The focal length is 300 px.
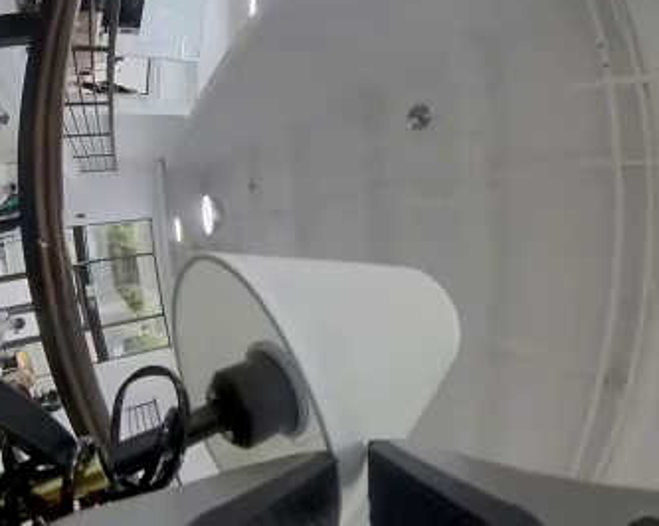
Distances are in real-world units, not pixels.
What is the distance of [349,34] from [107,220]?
5.333 metres

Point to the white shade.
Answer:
[337,345]

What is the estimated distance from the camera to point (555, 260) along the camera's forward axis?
170.6 centimetres

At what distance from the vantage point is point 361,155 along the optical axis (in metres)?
3.031

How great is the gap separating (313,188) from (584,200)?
112.33 inches

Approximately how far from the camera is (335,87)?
297.1 cm

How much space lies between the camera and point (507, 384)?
2.014 m

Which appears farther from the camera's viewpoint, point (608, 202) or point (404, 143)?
point (404, 143)

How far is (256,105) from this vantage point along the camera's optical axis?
3.286 meters

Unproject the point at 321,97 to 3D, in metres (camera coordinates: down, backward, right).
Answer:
(-1.844, -3.156, -0.095)

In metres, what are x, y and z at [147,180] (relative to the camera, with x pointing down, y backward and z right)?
(-1.691, -5.399, -3.585)

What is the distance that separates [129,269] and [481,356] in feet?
20.233

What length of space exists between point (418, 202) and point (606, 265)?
1.547 metres

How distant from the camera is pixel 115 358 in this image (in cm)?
513.2

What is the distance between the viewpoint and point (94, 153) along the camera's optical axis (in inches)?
162.83

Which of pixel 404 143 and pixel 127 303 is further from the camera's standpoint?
pixel 127 303

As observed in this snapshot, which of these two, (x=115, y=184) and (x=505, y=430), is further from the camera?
(x=115, y=184)

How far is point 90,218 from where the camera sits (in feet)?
15.908
